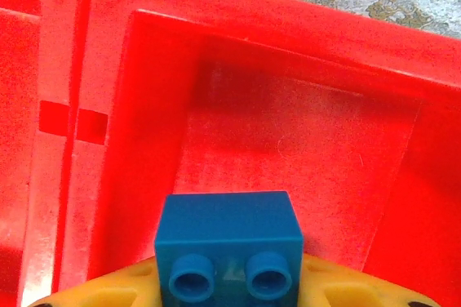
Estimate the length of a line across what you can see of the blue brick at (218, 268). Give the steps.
Physical size ≈ 3.1 cm
Endpoints: (158, 268), (299, 268)
Apparent size = 299 − 158 = 141 px
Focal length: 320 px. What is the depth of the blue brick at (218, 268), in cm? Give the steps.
Depth = focal length × physical size / apparent size = 320 × 3.1 / 141 = 7.0 cm
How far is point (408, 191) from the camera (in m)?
0.130
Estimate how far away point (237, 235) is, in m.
0.069
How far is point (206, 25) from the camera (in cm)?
6.4
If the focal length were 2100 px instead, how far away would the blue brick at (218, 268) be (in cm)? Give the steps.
Depth = focal length × physical size / apparent size = 2100 × 3.1 / 141 = 46.2 cm
